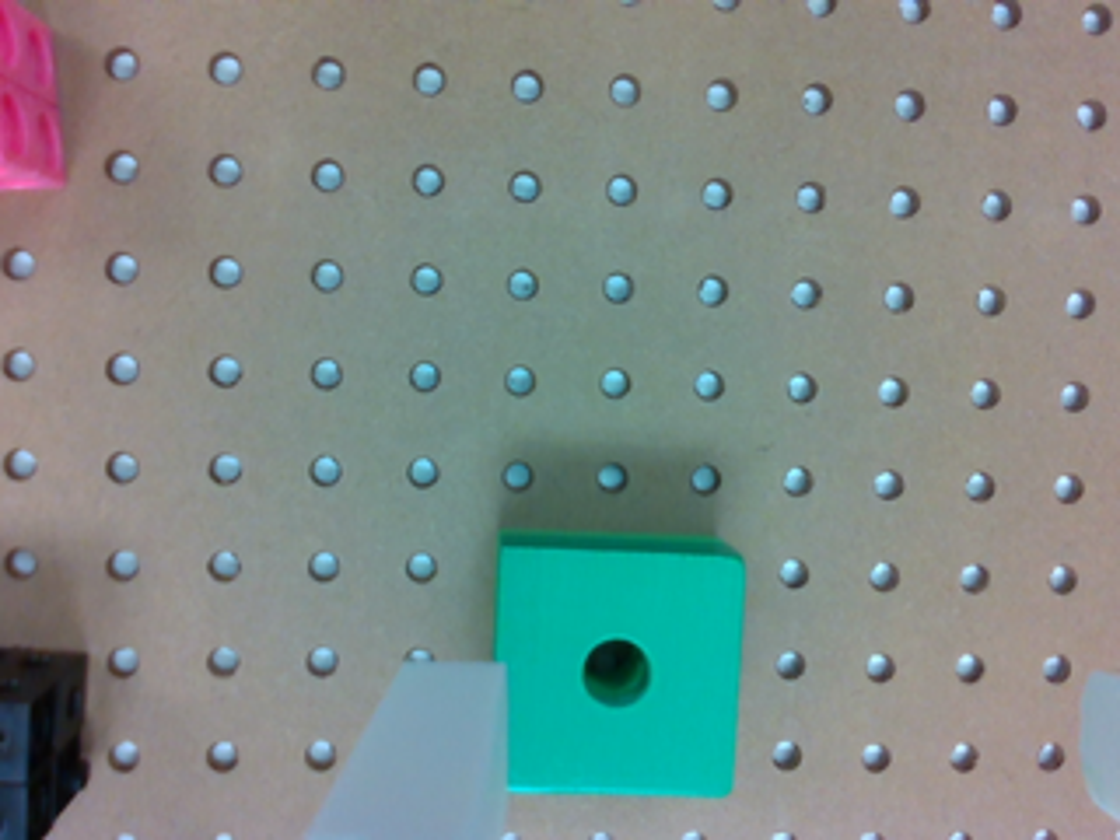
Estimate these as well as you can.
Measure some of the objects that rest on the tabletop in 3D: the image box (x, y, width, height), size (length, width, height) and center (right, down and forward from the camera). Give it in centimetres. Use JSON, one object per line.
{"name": "green square block", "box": [497, 532, 249, 266], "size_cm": [6.2, 5.8, 3.1], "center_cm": [1.4, 5.9, 27.5]}

